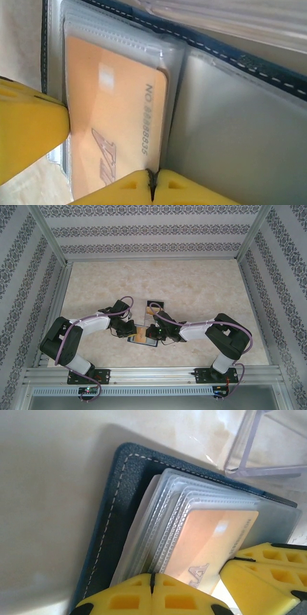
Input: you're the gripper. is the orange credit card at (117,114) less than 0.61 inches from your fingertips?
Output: No.
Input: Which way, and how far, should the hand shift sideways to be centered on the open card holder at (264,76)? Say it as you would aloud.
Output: One inch right.
